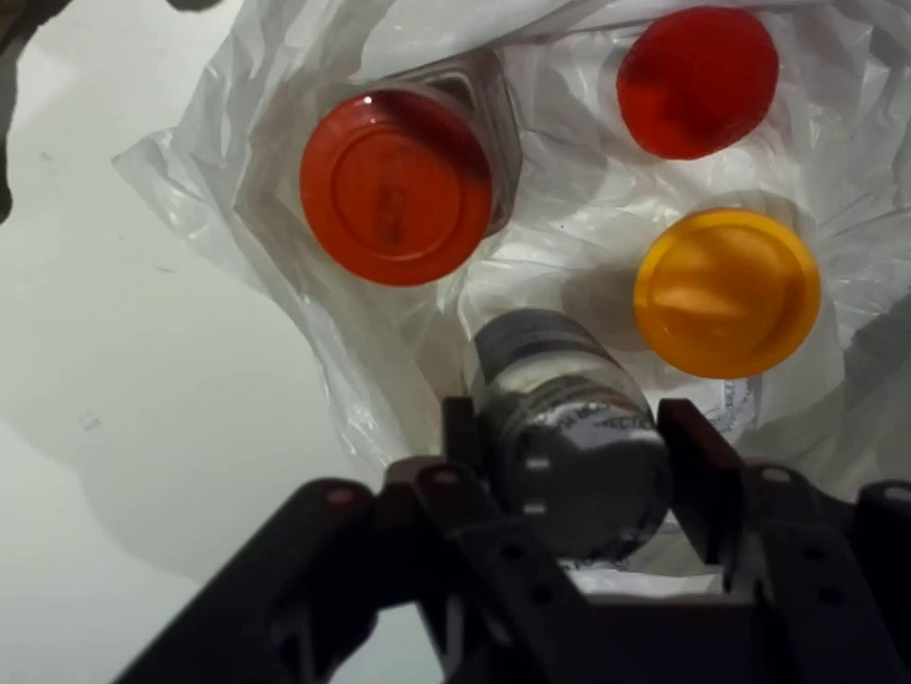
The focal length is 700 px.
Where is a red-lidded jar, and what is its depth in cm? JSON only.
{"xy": [398, 188], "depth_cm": 15.1}
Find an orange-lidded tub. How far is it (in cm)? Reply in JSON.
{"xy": [728, 292], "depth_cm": 20.3}
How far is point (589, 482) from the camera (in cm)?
14.6
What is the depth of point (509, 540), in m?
0.099
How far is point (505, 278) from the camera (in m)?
0.265
